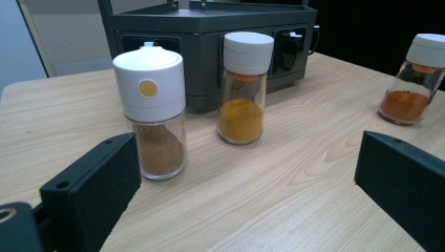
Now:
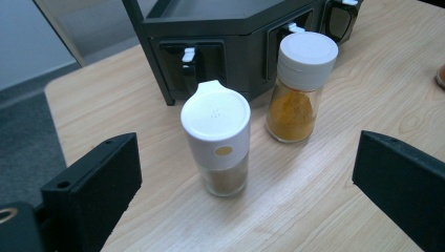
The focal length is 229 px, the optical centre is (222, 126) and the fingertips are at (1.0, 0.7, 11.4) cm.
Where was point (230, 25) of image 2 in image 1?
[187, 23]
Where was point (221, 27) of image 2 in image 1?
[179, 25]
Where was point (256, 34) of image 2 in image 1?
[211, 36]
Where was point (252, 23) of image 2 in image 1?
[207, 25]
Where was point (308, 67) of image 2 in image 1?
[246, 47]
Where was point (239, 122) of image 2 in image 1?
[170, 63]
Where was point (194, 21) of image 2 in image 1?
[156, 17]
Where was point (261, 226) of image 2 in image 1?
[191, 212]
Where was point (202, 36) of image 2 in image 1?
[161, 32]
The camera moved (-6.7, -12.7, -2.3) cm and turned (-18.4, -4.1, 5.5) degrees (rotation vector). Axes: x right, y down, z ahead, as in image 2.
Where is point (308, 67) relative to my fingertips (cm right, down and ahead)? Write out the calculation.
Same point in image 1: (246, 47)
Lens distortion: small
Without the rotation = (246, 47) rotated by (18.4, 4.1, -5.5) degrees = (256, -54)
Disparity in y = -54 - 67 = -121 px
Pixels from centre = -54 - 126 = -180 px
Depth = (focal length * move down - pixels from centre * move ahead) / disparity = (229 * (-12.7) - (-180) * (-2.3)) / (-121) = (-2908.3 - 414) / (-121) = -3322.3 / (-121) = 27.5 cm
Right of the camera = (x - centre x) * depth / focal length = (308 - 222) * 27.5 / 229 = 10.3 cm
Down from the camera = (y - centre y) * depth / focal length = (67 - 126) * 27.5 / 229 = -7.1 cm
Offset = (right, down, depth) - fingertips = (10.3, -7.1, 27.5) - (1.0, 0.7, 11.4) = (9.3, -7.8, 16.1) cm
Is that point where the fingertips would close? no
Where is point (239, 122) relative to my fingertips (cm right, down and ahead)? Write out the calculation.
Same point in image 1: (170, 63)
Lens distortion: small
Without the rotation = (170, 63) rotated by (18.4, 4.1, -5.5) degrees = (170, -20)
Disparity in y = -20 - 122 = -142 px
Pixels from centre = -20 - 126 = -146 px
Depth = (focal length * move down - pixels from centre * move ahead) / disparity = (229 * (-12.7) - (-146) * (-2.3)) / (-142) = (-2908.3 - 335.8) / (-142) = -3244.1 / (-142) = 22.8 cm
Right of the camera = (x - centre x) * depth / focal length = (239 - 222) * 22.8 / 229 = 1.7 cm
Down from the camera = (y - centre y) * depth / focal length = (122 - 126) * 22.8 / 229 = -0.4 cm
Offset = (right, down, depth) - fingertips = (1.7, -0.4, 22.8) - (1.0, 0.7, 11.4) = (0.7, -1.1, 11.4) cm
Is that point where the fingertips would close? no
